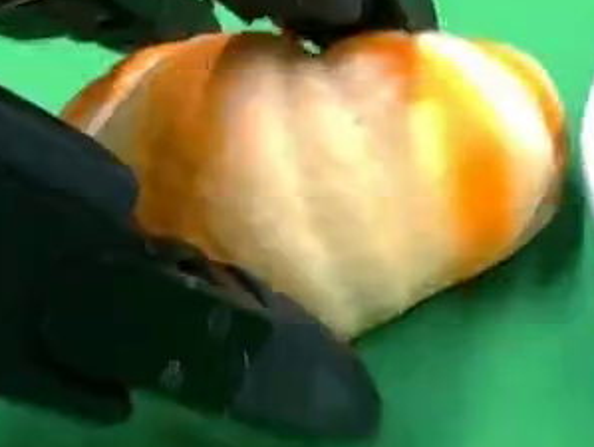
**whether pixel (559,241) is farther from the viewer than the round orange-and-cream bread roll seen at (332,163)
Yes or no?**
Yes.

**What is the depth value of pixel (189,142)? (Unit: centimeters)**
It's 12.0 centimeters away.

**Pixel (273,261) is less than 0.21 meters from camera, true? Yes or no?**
Yes.

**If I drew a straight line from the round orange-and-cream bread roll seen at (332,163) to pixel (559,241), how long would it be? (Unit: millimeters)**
Estimated: 59 millimeters.

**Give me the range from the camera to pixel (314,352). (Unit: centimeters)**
Pixel (314,352) sits about 10.6 centimeters away.

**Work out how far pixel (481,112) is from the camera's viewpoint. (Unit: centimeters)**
Approximately 12.3 centimeters.

